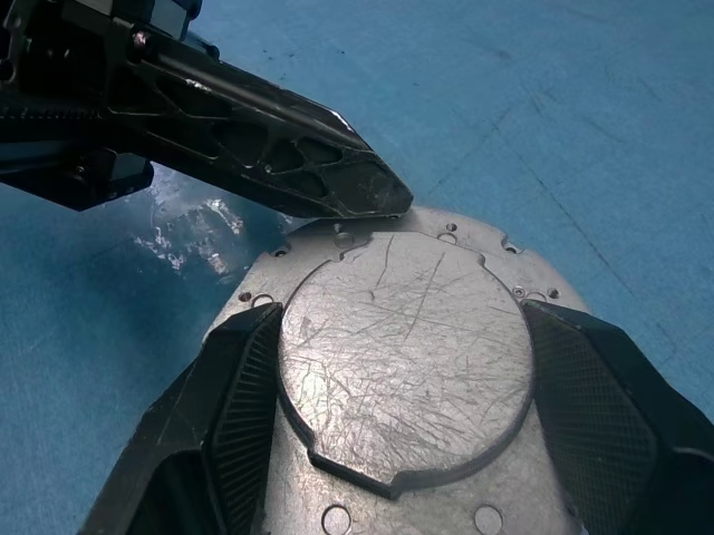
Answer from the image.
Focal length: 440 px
> whether the spot at (677, 315) is farther from the viewer than the lid located at (406, 352)
Yep.
> Please determine how far apart the spot at (475, 424) and the lid located at (406, 352) are. Roughly is fine. Reply in plain English.
The estimated distance from the lid located at (406, 352) to the spot at (475, 424) is 2 cm.
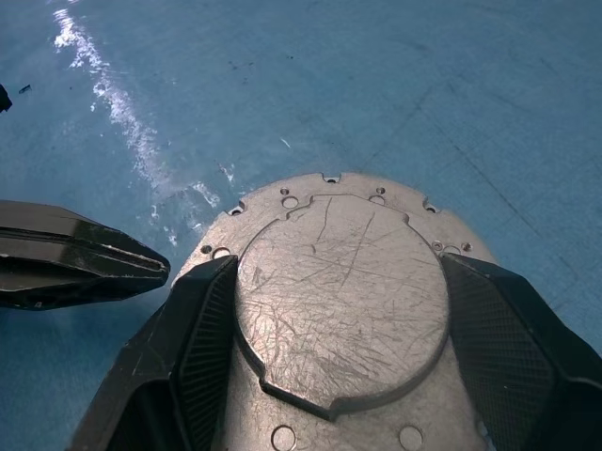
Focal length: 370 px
> whether the spot at (574, 219) is farther from the viewer than the spot at (32, 286)
Yep.
> Please determine how far apart the lid located at (343, 292) and the spot at (574, 219) are. Roughly is fine. Reply in plain English.
The estimated distance from the spot at (574, 219) to the lid located at (343, 292) is 12 cm.
